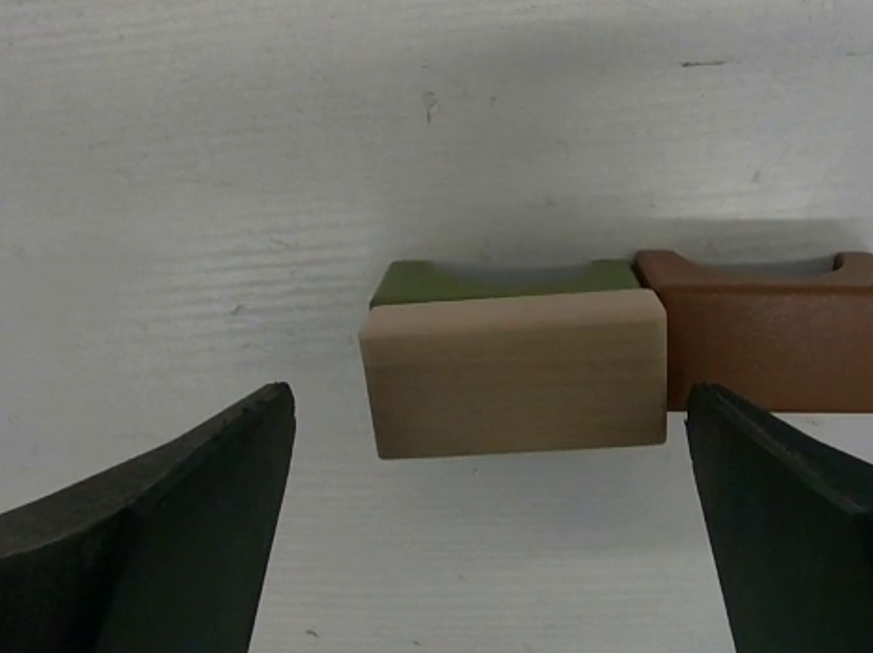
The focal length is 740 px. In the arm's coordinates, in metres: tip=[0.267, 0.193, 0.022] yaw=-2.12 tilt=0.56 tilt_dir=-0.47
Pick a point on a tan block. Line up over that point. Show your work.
Tan block: at (531, 371)
Where the gripper would land: (495, 386)
Offset right in the image ≈ 0.008 m
Offset up in the image ≈ 0.006 m
Image right, in the arm's axes = (cos(yaw), sin(yaw)) = (cos(-2.12), sin(-2.12)) = (-0.522, -0.853)
Image up, in the arm's axes = (-sin(yaw), cos(yaw)) = (0.853, -0.522)
Move = offset right × image right + offset up × image up = 0.008 × (-0.522, -0.853) + 0.006 × (0.853, -0.522) = (0.001, -0.010) m
New position = tip + move = (0.267, 0.193) + (0.001, -0.010) = (0.268, 0.183) m
Distance to move = √(0.001² + (-0.010)²) = 0.010 m
Lined up already (within 0.02 m)? 0.010 < 0.02, so yes
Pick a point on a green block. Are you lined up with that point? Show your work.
Green block: at (409, 281)
Where the gripper would land: (495, 386)
Offset right in the image ≈ -0.019 m
Offset up in the image ≈ 0.016 m
Image right, in the arm's axes = (cos(yaw), sin(yaw)) = (cos(-2.12), sin(-2.12)) = (-0.522, -0.853)
Image up, in the arm's axes = (-sin(yaw), cos(yaw)) = (0.853, -0.522)
Move = offset right × image right + offset up × image up = -0.019 × (-0.522, -0.853) + 0.016 × (0.853, -0.522) = (0.024, 0.008) m
New position = tip + move = (0.267, 0.193) + (0.024, 0.008) = (0.291, 0.201) m
Distance to move = √(0.024² + 0.008²) = 0.025 m
Lined up (within 0.02 m)? 0.025 ≥ 0.02, so no
